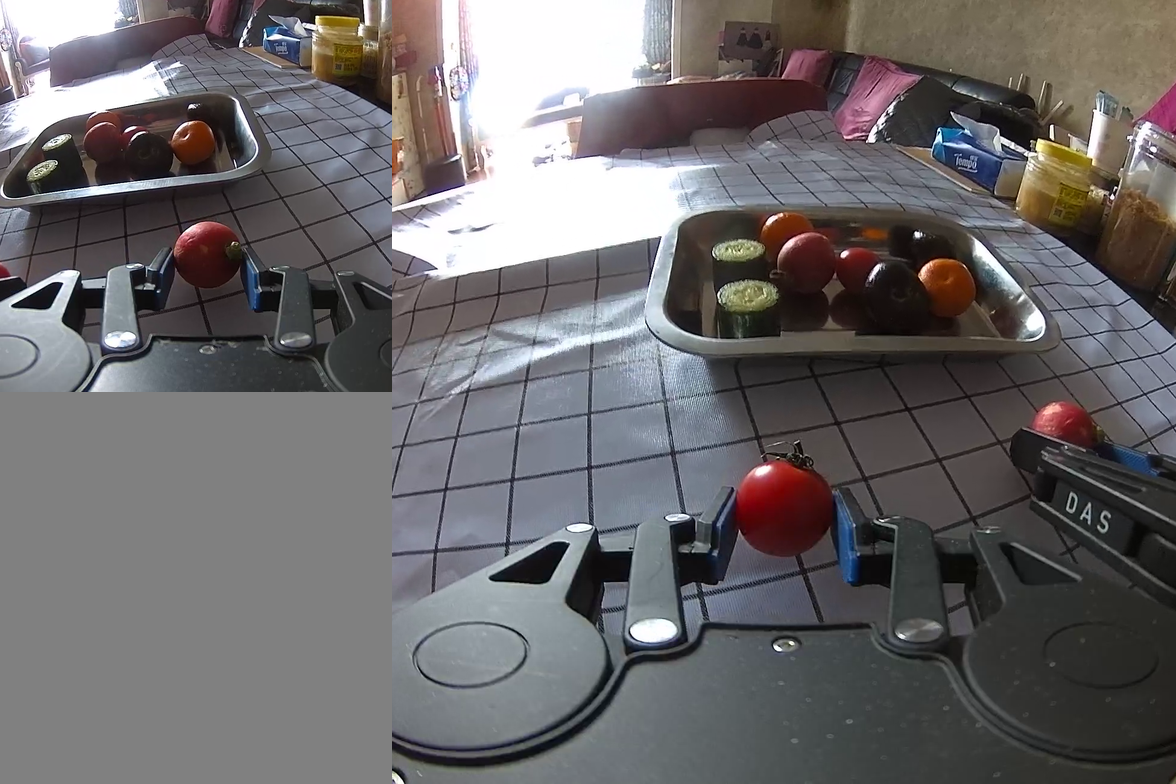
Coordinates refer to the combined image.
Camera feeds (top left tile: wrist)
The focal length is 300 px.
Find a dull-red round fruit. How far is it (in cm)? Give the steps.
Location: (207, 253)
Endpoints: (203, 221), (209, 288)
Span in pixels = sqrt((209 - 203)^2 + (288 - 221)^2) = 67 px
Physical span ≈ 3.1 cm
Depth = focal length * physical span / span in pixels = 300 * 3.1 / 67 = 13.9 cm
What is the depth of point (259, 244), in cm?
19.4
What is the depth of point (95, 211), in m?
0.239
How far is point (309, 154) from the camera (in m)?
0.277
